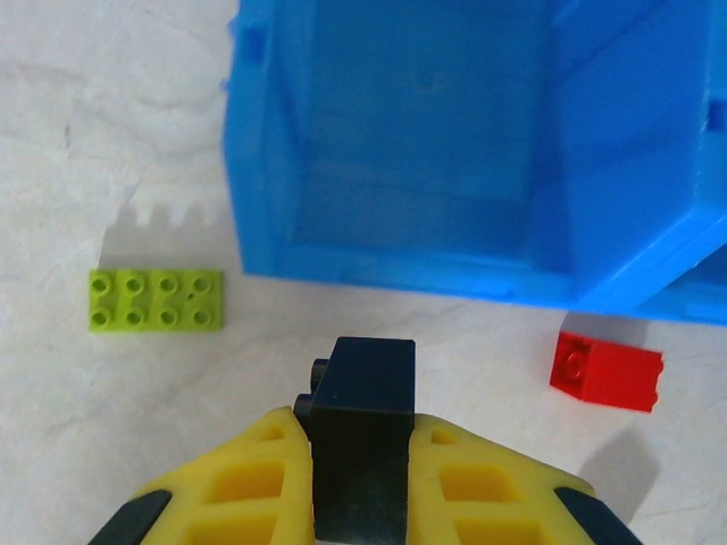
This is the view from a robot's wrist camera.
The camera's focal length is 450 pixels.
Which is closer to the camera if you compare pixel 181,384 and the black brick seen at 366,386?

black brick seen at 366,386

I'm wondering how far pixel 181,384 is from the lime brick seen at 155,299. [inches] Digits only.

1.8

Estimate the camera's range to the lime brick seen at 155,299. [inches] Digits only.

8.7

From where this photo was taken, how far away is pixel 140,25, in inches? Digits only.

8.9

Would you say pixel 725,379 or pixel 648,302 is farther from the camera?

pixel 725,379

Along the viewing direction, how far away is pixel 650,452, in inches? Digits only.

10.0

